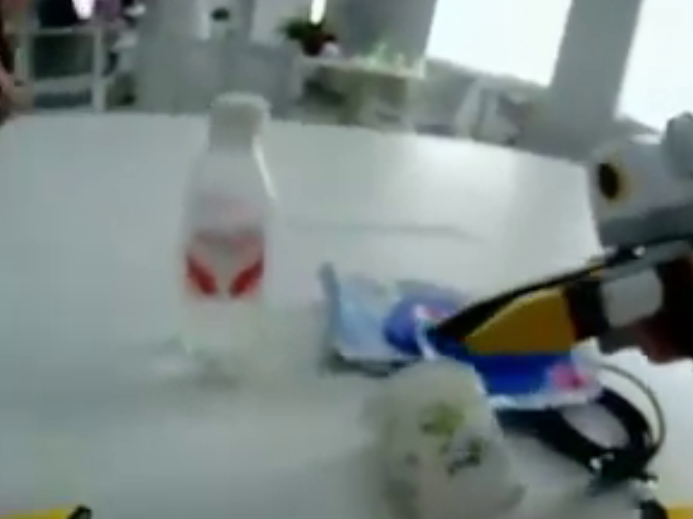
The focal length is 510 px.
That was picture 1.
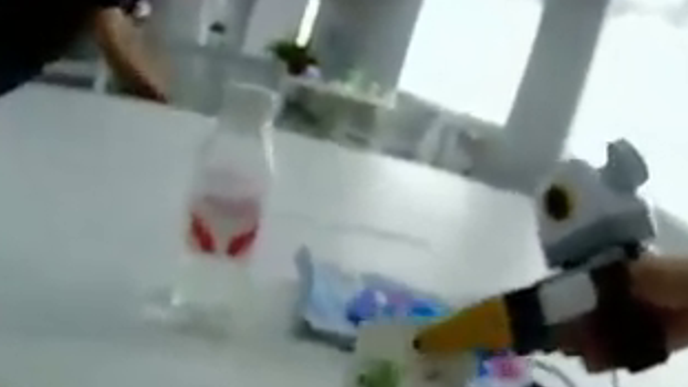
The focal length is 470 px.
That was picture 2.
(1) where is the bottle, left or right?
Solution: Left.
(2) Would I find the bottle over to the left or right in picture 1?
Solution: Left.
